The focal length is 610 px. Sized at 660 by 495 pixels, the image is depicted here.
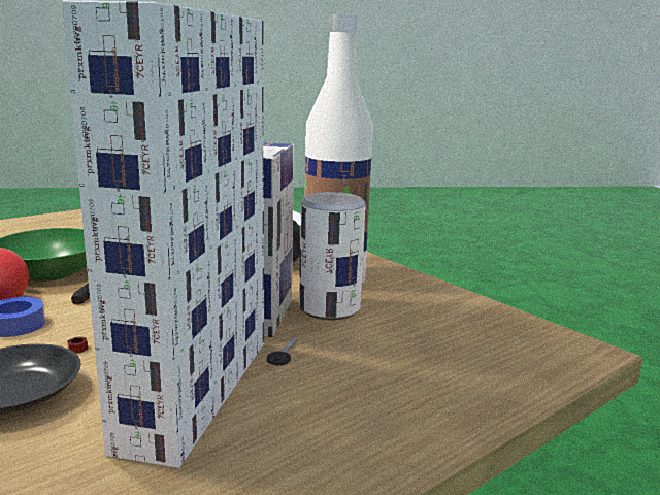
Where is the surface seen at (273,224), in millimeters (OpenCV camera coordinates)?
(-51, -21, 557)

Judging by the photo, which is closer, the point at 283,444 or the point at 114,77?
the point at 114,77

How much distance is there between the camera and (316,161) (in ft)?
2.225

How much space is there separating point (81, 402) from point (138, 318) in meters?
0.146

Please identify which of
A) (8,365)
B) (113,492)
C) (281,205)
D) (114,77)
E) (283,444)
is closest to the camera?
(114,77)

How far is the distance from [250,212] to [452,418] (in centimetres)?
22.6

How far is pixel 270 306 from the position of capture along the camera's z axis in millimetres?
579

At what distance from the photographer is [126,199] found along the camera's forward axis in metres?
0.351

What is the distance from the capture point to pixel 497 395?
19.78 inches

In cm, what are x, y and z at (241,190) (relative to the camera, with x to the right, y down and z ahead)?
(-6.8, -4.4, 47.3)

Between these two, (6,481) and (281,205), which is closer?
(6,481)

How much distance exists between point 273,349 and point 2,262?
0.291 m

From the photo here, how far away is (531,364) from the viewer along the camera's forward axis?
0.555 metres

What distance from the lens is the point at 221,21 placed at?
402mm

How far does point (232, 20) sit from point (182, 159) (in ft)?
0.399

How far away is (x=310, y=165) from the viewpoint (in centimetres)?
68.6

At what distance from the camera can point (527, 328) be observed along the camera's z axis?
62.8cm
